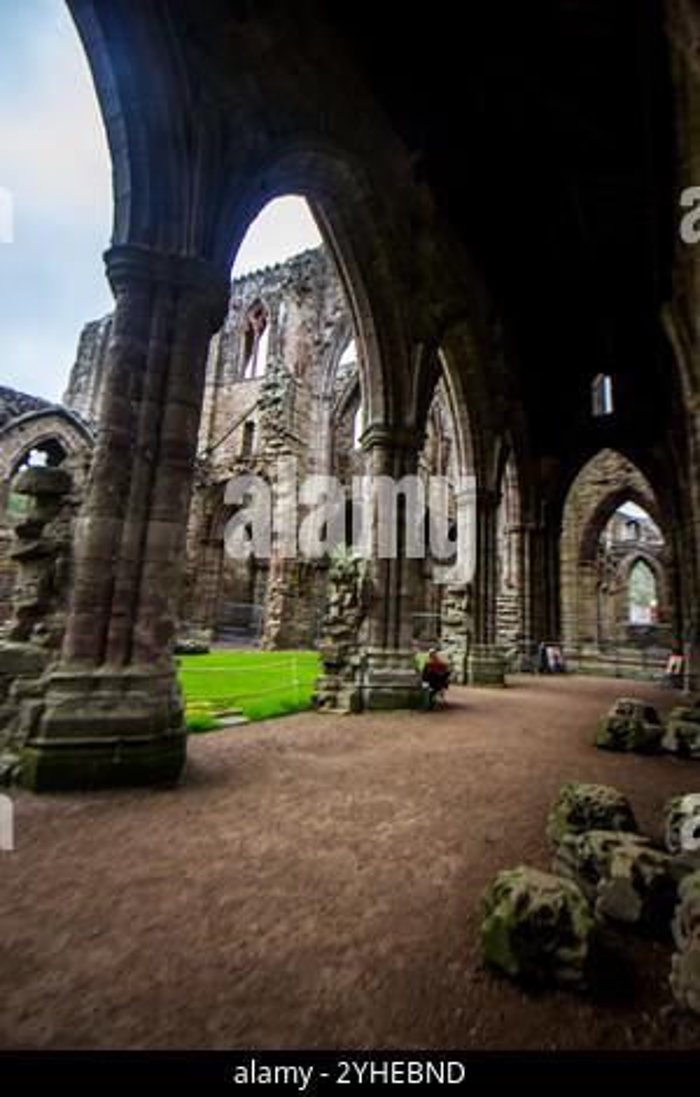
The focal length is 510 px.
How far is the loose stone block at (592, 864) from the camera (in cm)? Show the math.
Edge pixels: (584, 889), (647, 837)
Actual size ≈ 32.7 cm
Apparent size = √((647 − 584)² + (889 − 837)²) = 82 px
Depth = focal length × actual size / apparent size = 510 × 32.7 / 82 = 203.4 cm
